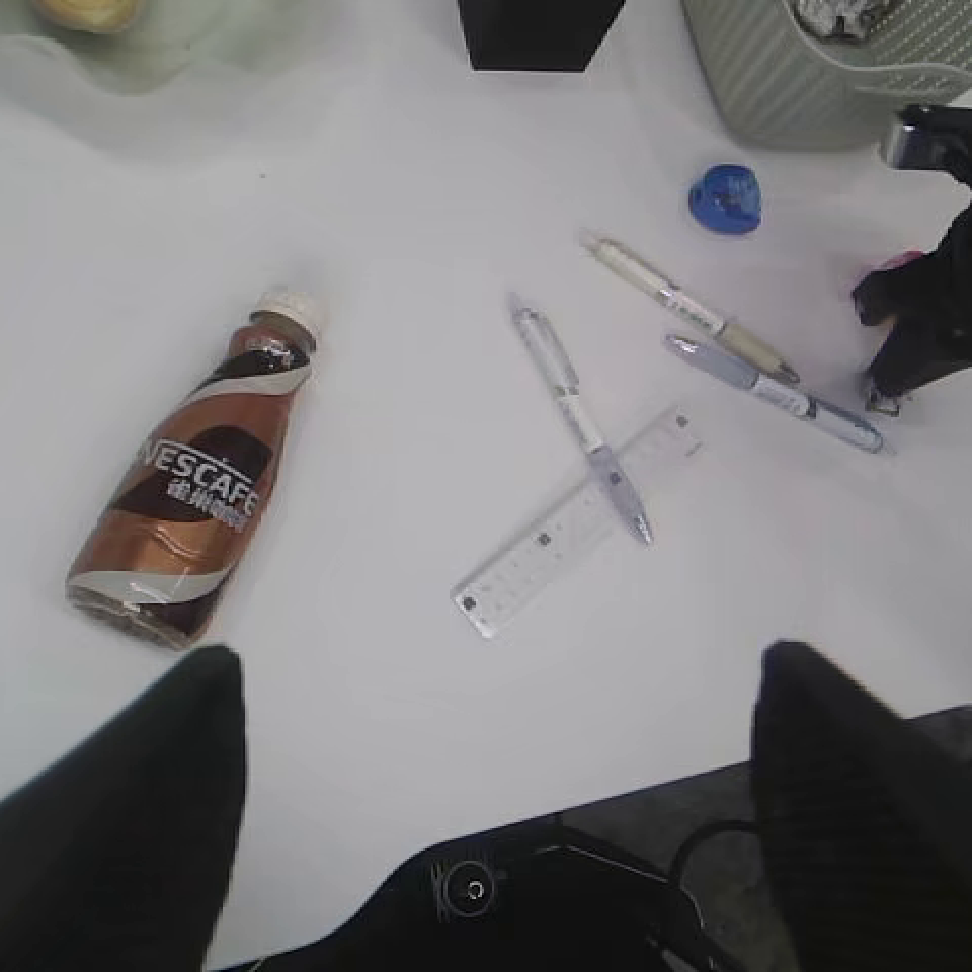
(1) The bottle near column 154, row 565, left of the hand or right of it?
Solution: That's left.
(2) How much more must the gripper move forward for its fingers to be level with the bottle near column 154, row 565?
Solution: It's 240mm.
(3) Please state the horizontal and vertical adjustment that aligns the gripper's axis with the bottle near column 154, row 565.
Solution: Shift 130mm to the left and 105mm down.
